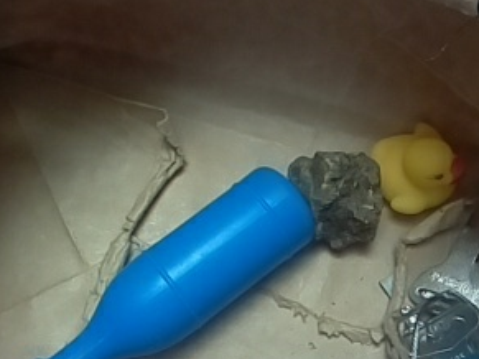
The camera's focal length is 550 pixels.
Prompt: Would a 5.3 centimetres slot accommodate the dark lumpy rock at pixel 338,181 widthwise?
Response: yes

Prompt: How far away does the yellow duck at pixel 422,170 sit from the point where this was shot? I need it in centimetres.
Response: Approximately 19.2 centimetres.

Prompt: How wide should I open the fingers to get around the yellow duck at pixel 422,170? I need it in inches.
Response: Around 1.1 inches, I'd say.

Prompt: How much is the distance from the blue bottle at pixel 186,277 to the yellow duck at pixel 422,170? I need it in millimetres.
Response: 92 millimetres or so.

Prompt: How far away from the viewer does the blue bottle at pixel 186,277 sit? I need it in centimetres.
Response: Estimated at 17.8 centimetres.

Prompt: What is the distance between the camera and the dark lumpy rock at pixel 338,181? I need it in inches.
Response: The dark lumpy rock at pixel 338,181 sits about 7.5 inches away.

